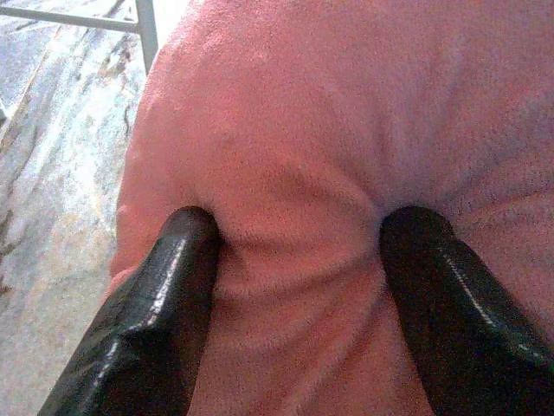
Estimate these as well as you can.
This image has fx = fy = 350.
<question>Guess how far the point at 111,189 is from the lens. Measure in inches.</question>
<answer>Roughly 20.4 inches from the viewpoint.</answer>
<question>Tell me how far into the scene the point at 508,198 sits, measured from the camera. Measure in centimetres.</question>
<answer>About 8.5 centimetres from the camera.</answer>
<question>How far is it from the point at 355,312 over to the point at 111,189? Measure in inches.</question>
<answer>Straight line: 20.2 inches.</answer>
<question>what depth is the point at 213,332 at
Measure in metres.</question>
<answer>Estimated at 0.089 metres.</answer>
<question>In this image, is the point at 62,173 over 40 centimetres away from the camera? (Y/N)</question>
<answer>Y</answer>
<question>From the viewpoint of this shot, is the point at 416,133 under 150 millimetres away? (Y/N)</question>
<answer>Y</answer>
